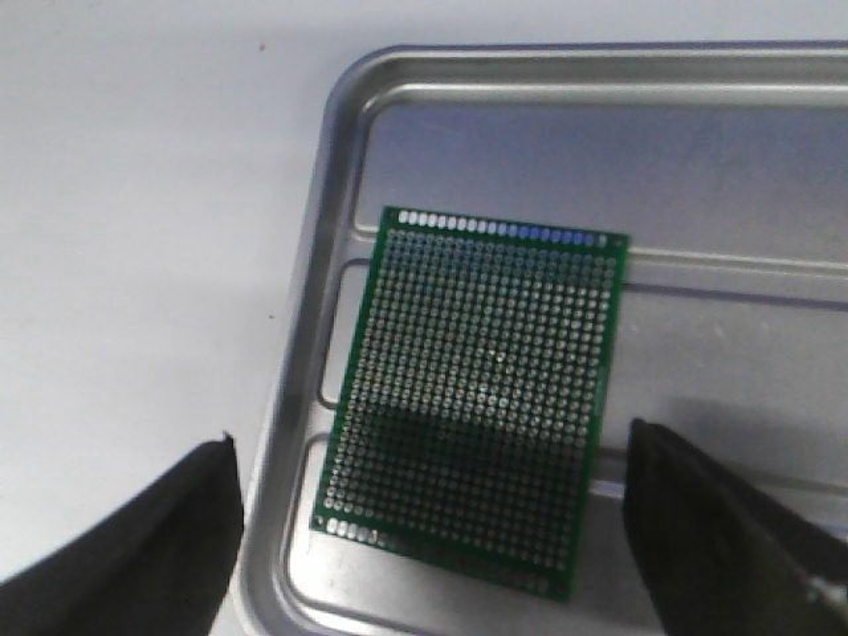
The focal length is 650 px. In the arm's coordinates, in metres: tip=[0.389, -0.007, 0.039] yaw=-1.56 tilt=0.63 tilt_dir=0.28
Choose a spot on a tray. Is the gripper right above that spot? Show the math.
Tray: at (298, 399)
Where the gripper would land: (464, 479)
Error right in the image ~ -0.041 m
Error up in the image ~ 0.019 m
Image right, in the arm's axes = (cos(yaw), sin(yaw)) = (cos(-1.56), sin(-1.56)) = (0.011, -1.000)
Image up, in the arm's axes = (-sin(yaw), cos(yaw)) = (1.000, 0.011)
Move = error right * image right + error up * image up = -0.041 * (0.011, -1.000) + 0.019 * (1.000, 0.011) = (0.019, 0.041) m
New position = tip + move = (0.389, -0.007) + (0.019, 0.041) = (0.408, 0.034) m
Distance to move = sqrt(0.019**2 + 0.041**2) = 0.045 m
Lined up (within 0.02 m)? 0.045 >= 0.02, so no
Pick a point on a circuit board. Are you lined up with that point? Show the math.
Circuit board: at (477, 399)
Where the gripper would land: (464, 479)
Error right in the image ~ 0.004 m
Error up in the image ~ 0.018 m
Image right, in the arm's axes = (cos(yaw), sin(yaw)) = (cos(-1.56), sin(-1.56)) = (0.011, -1.000)
Image up, in the arm's axes = (-sin(yaw), cos(yaw)) = (1.000, 0.011)
Move = error right * image right + error up * image up = 0.004 * (0.011, -1.000) + 0.018 * (1.000, 0.011) = (0.018, -0.004) m
New position = tip + move = (0.389, -0.007) + (0.018, -0.004) = (0.407, -0.011) m
Distance to move = sqrt(0.018**2 + (-0.004)**2) = 0.018 m
Lined up (within 0.02 m)? 0.018 < 0.02, so yes
